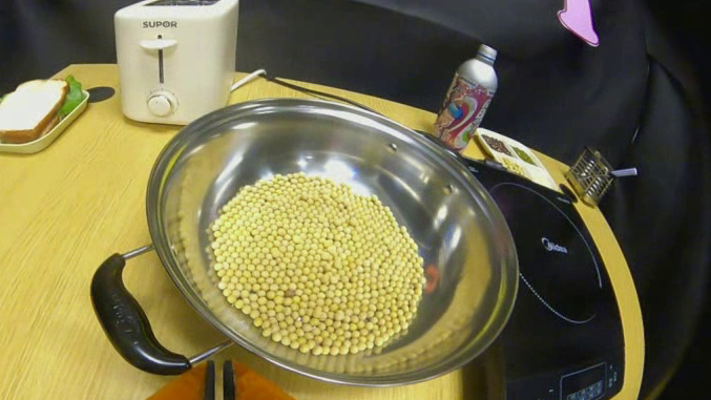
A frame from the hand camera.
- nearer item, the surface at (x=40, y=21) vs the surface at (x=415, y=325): The surface at (x=415, y=325).
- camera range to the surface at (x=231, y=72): 40.5 cm.
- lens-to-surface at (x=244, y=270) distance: 22.0 cm.
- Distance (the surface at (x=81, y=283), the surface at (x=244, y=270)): 12.1 cm.
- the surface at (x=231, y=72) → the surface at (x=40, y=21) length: 47.9 cm.
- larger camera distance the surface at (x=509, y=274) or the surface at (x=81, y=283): The surface at (x=509, y=274).
